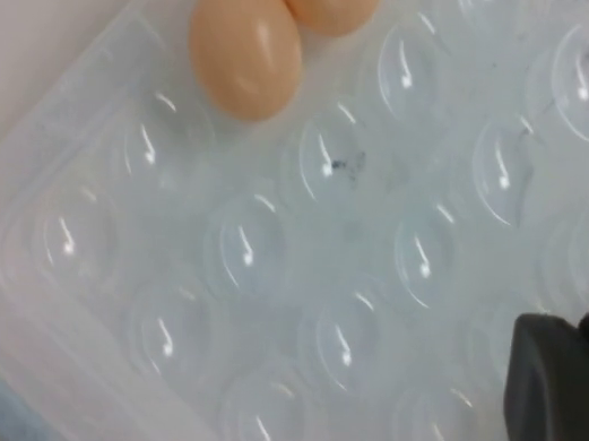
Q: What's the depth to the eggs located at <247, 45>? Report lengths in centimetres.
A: The depth is 25.4 cm.
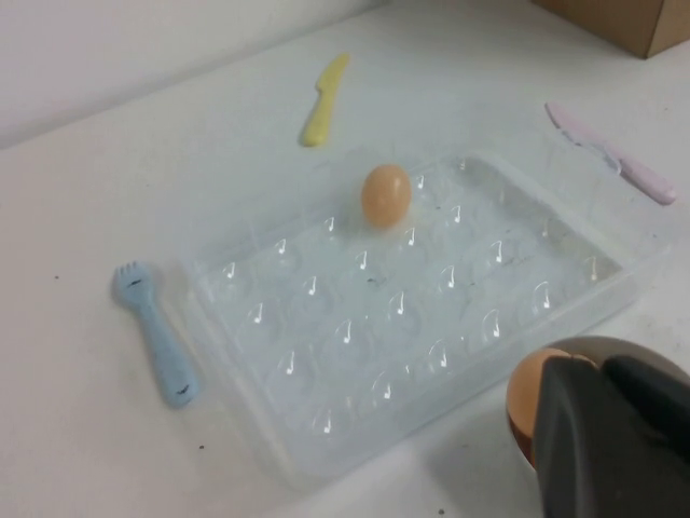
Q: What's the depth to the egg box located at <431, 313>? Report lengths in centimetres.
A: The depth is 49.7 cm.
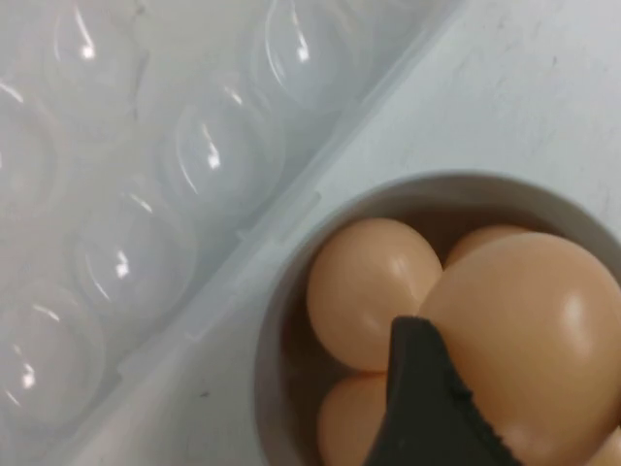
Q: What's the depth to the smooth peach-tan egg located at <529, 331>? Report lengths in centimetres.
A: The depth is 10.3 cm.
